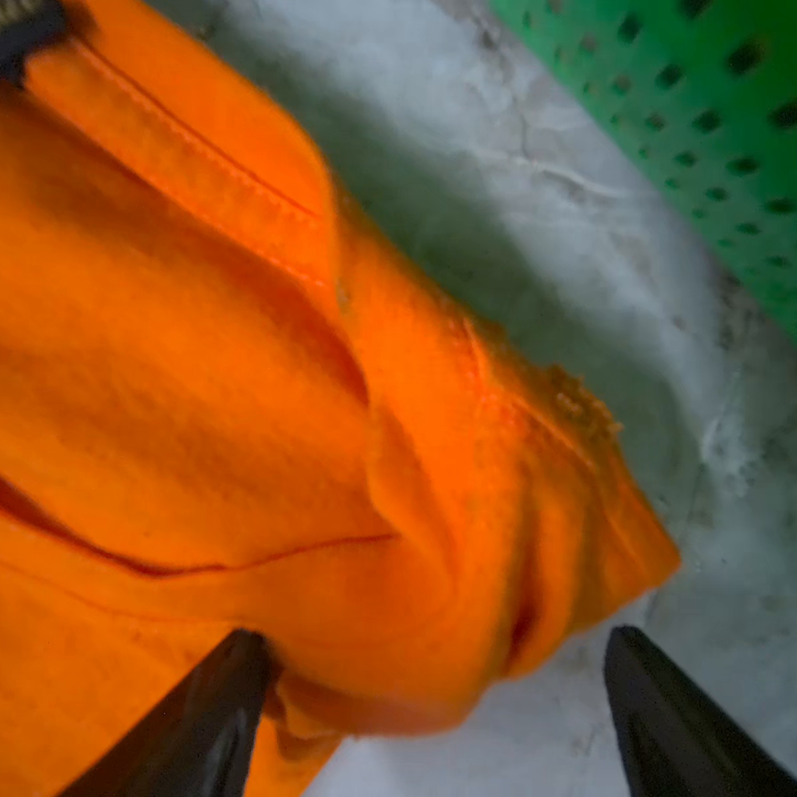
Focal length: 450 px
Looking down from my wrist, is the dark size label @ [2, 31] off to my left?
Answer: yes
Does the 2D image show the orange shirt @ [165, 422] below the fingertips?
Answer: no
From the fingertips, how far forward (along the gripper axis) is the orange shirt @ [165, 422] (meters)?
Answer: 0.017 m
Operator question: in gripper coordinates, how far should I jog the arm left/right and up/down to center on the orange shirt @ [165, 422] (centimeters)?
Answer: 5.7 cm left and 4.2 cm up
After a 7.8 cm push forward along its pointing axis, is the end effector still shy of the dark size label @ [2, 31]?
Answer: no
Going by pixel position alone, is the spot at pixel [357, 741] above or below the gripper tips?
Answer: below
